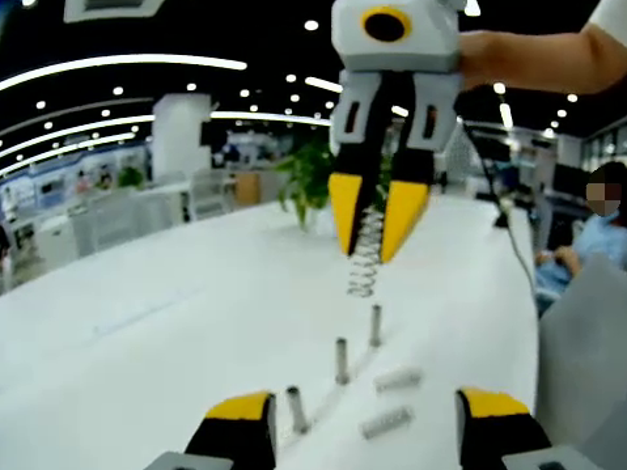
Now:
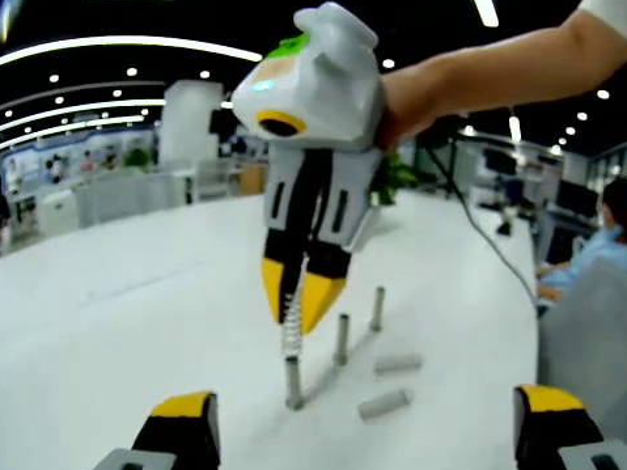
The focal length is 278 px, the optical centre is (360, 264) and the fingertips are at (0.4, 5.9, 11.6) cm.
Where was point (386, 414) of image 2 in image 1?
[388, 432]
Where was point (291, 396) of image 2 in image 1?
[296, 422]
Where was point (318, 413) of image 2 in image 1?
[323, 435]
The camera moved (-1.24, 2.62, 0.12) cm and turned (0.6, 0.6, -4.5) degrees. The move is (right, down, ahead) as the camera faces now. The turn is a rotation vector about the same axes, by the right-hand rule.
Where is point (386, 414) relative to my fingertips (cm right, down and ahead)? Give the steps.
Match in image 1: (388, 432)
Lens distortion: too large to triangulate
Depth by eye ≈ 22.4 cm
Right of the camera ≈ 2.3 cm
Down from the camera ≈ 13.6 cm
Offset = (right, down, depth) − fingertips = (2.3, 13.6, 22.4) − (0.4, 5.9, 11.6) = (1.9, 7.7, 10.8) cm
If I closed now, would that point be between the fingertips? no
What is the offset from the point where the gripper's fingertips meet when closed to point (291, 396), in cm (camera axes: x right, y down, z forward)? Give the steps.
Match in image 1: (296, 422)
Lens distortion: too large to triangulate
Depth by eye ≈ 21.2 cm
Right of the camera ≈ -5.9 cm
Down from the camera ≈ 11.2 cm
Offset = (right, down, depth) − fingertips = (-5.9, 11.2, 21.2) − (0.4, 5.9, 11.6) = (-6.3, 5.3, 9.6) cm
If I closed now, would that point be between the fingertips? no
